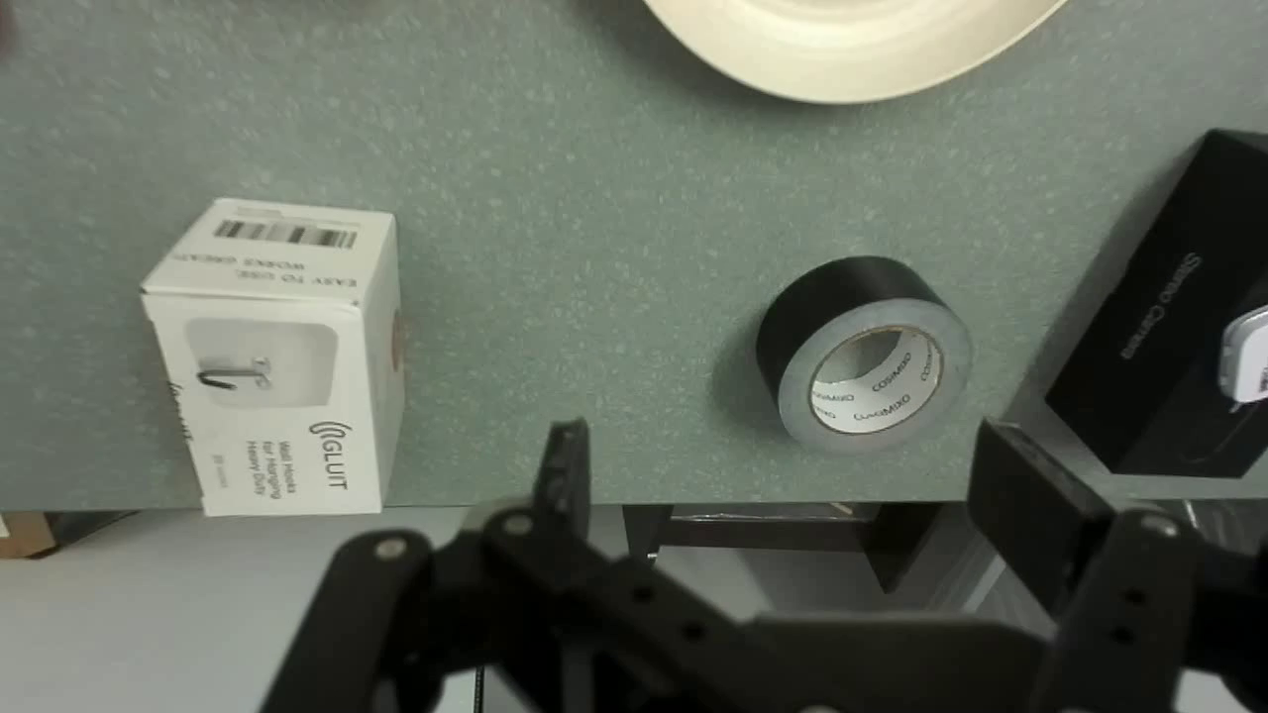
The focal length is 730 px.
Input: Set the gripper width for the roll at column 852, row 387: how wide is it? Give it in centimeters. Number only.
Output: 10.7
